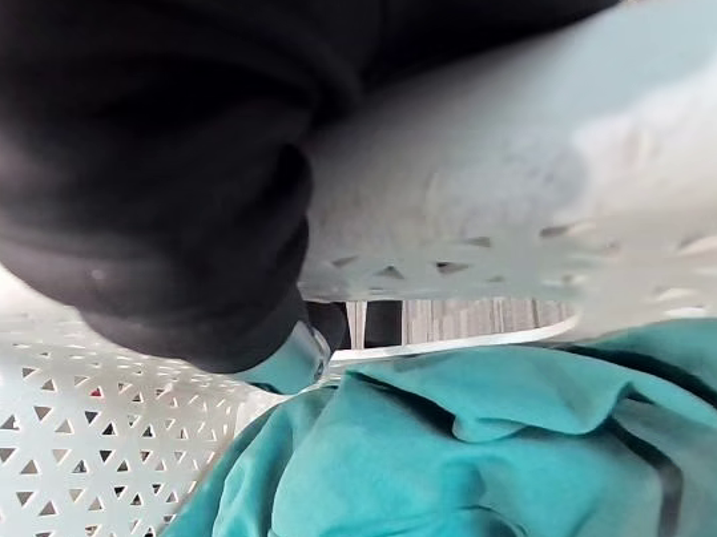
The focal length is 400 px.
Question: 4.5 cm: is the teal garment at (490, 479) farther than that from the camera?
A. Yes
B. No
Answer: A

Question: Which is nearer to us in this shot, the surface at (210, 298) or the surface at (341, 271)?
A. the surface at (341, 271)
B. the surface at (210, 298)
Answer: B

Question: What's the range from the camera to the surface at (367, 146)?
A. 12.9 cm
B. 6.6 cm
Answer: B

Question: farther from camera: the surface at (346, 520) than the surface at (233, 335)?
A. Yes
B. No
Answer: A

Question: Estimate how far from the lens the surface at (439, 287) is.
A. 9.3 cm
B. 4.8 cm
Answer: A

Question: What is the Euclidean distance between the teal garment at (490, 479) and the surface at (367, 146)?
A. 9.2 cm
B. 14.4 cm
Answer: A

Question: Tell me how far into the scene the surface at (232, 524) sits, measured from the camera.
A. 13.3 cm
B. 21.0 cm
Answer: A

